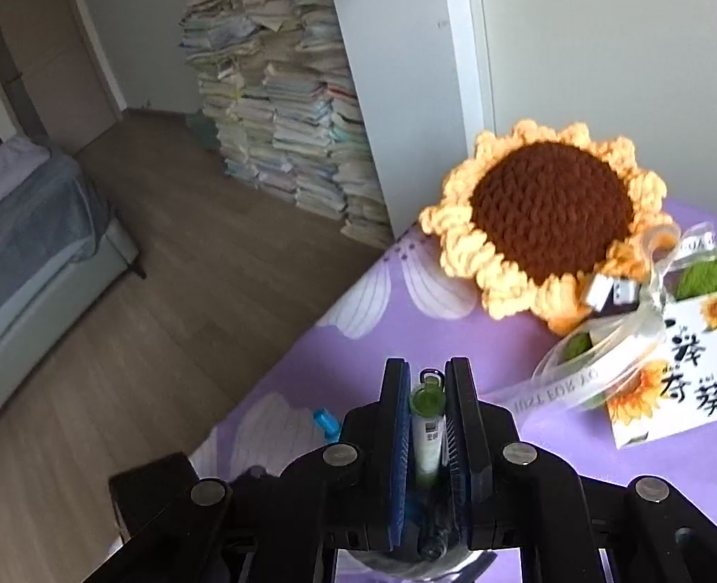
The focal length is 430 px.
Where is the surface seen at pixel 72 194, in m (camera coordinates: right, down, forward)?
(-0.903, -0.272, 1.113)

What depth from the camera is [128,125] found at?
2825 millimetres

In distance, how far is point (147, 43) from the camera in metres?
2.156

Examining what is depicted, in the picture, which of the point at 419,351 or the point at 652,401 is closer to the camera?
the point at 652,401

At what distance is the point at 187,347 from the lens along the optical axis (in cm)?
113.8

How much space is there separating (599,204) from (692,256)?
0.083m

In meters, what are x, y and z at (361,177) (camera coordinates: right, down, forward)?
(0.004, -0.286, 1.066)

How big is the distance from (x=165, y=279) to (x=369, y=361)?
48.47 inches

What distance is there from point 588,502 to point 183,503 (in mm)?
75

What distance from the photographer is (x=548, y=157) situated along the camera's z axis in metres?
0.299

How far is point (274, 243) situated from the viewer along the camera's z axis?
1.335 meters

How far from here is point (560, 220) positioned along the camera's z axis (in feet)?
0.919

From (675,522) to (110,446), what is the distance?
1.229 meters

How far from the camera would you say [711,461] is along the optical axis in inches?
7.68

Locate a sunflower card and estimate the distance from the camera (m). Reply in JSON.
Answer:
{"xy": [682, 383], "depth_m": 0.213}

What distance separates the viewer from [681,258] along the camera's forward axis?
24.9 centimetres

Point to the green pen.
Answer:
[427, 428]

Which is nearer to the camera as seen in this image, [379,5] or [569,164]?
[569,164]

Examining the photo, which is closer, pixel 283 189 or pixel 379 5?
pixel 379 5
